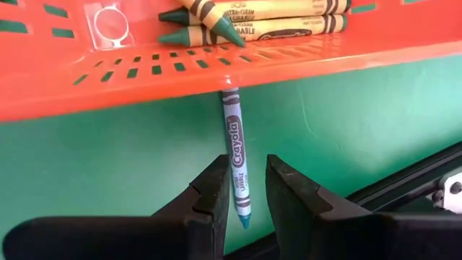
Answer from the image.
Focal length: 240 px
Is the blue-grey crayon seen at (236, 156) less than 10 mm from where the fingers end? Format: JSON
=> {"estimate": false}
